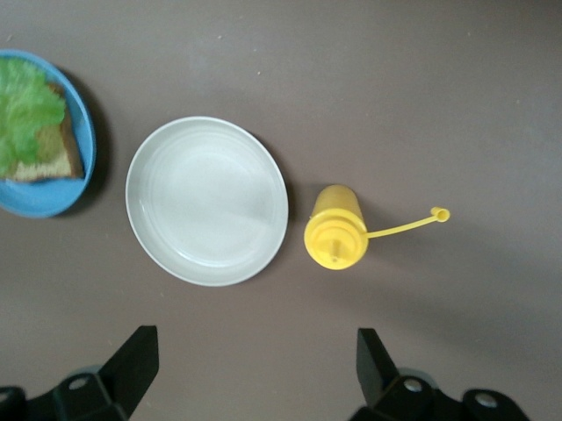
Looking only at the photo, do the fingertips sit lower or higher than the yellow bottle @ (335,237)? Lower
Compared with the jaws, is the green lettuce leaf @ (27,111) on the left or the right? Left
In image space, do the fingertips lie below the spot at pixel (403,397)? No
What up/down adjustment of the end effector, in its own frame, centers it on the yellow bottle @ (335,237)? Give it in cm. Up 3 cm
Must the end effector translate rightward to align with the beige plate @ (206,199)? No
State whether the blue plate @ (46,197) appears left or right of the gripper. Left
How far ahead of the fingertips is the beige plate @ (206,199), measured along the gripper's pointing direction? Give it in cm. 25 cm
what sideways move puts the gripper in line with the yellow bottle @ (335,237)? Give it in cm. Right 5 cm
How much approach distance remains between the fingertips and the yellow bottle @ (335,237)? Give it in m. 0.08 m
